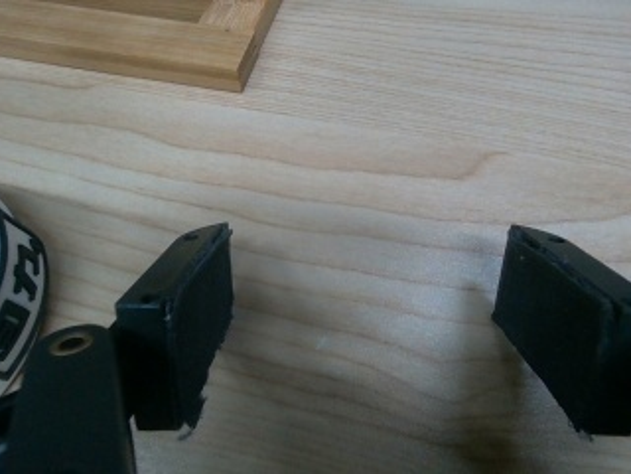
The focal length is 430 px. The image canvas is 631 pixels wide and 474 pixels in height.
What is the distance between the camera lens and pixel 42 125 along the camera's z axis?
0.138 meters

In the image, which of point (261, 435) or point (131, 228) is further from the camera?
point (131, 228)

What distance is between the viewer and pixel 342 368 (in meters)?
0.099

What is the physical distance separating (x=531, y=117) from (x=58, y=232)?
0.480ft

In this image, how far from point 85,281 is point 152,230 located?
0.83 inches

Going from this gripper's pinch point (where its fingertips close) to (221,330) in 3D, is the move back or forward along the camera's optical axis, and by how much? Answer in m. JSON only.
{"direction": "back", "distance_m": 0.025}

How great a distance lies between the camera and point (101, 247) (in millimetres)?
116

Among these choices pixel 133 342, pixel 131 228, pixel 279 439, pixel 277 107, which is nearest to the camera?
pixel 133 342

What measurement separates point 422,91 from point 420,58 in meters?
0.017

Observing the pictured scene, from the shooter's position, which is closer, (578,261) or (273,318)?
(578,261)

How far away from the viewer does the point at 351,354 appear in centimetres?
10.1

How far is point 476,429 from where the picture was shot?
9.3 cm

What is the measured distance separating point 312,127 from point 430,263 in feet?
0.187

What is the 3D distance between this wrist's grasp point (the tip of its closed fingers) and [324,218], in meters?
0.016

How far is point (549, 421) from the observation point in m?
0.093

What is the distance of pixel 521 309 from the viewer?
8.2 centimetres

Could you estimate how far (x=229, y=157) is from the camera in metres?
0.130

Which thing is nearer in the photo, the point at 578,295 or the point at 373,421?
the point at 578,295

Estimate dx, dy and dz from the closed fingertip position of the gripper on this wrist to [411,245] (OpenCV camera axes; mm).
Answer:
(15, -4, 2)

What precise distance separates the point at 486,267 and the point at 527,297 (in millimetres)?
32

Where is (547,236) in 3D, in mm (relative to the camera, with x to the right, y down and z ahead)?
(46, 0, 83)

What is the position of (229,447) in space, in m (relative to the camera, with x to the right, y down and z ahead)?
(-0.018, 0.045, 0.092)

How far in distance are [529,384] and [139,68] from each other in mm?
148

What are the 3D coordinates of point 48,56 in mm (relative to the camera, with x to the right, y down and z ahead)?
(-92, -62, 148)

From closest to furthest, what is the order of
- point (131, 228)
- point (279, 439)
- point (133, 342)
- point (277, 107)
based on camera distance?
1. point (133, 342)
2. point (279, 439)
3. point (131, 228)
4. point (277, 107)

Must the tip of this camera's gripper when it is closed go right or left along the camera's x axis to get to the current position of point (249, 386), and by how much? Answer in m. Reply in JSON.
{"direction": "left", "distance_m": 0.026}

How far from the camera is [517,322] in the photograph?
83 mm
